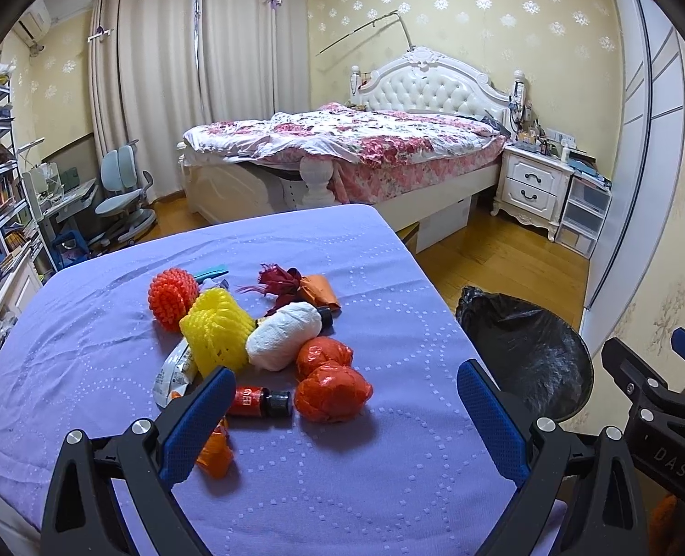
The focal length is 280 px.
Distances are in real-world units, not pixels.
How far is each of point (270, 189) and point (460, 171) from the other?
0.97 metres

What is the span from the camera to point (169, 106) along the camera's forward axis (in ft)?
6.34

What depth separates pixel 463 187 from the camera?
141.0 cm

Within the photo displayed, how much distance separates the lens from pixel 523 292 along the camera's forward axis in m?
1.18

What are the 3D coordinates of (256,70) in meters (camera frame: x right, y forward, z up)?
(-0.917, 2.322, 2.240)

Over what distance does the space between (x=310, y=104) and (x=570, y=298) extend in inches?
130.46

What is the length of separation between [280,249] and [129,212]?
2453mm

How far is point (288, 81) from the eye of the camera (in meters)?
2.63

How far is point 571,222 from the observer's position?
143.6 cm

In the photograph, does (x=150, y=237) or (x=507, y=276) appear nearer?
(x=507, y=276)

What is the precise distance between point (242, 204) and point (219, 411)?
1.26m

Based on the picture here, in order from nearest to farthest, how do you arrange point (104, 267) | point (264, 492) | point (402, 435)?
point (264, 492) < point (402, 435) < point (104, 267)

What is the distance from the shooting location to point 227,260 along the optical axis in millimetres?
372

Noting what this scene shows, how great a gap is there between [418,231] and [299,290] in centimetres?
114.6

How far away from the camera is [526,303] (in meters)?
0.45

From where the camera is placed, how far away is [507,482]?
0.421 feet

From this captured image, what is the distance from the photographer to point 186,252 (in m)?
0.40

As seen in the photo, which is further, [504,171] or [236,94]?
[236,94]

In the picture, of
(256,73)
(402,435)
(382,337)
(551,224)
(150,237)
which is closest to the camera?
(402,435)

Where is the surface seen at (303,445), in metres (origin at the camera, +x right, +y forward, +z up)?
(-0.028, 0.170, -0.116)

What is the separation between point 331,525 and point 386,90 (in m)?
3.08

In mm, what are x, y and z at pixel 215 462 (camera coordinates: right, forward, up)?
(-83, 142, -120)

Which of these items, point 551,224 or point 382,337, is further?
point 551,224
